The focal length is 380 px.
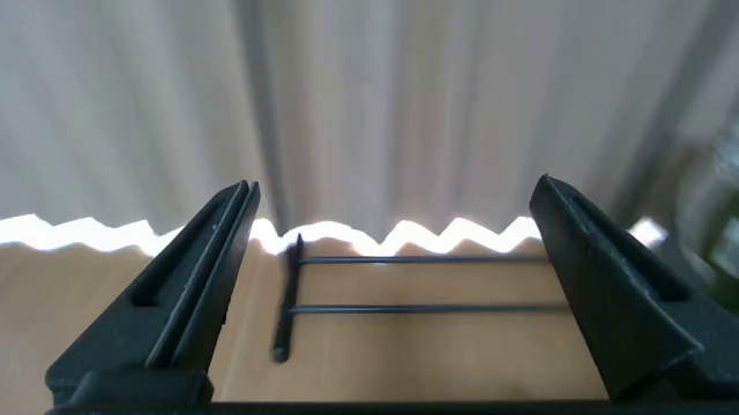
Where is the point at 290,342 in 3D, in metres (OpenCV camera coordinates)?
(-0.169, 0.313, 0.846)

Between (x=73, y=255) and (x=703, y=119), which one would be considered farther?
(x=73, y=255)

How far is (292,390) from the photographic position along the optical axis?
2.520ft

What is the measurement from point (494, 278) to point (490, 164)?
29.8 centimetres

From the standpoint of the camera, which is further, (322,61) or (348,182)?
(348,182)

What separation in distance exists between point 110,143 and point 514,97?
94.1 cm

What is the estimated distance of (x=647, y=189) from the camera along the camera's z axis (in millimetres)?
985

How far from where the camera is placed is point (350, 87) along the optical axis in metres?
0.795

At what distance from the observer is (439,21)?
2.367 ft

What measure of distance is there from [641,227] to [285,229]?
3.330ft

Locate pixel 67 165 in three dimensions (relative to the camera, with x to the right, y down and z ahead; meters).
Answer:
(-0.744, -0.097, 0.935)

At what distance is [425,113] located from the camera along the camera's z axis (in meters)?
0.849

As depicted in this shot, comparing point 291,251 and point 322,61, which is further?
point 291,251

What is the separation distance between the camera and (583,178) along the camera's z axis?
0.966 meters

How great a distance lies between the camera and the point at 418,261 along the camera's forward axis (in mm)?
1022

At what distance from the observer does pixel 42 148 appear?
90.1 centimetres

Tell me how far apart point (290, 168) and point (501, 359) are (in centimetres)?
66.6

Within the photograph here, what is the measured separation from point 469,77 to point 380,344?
2.015 ft

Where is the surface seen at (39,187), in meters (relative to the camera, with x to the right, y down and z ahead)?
(-0.863, -0.045, 0.991)

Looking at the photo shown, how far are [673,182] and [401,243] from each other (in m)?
0.730

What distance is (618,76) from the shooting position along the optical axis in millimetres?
801
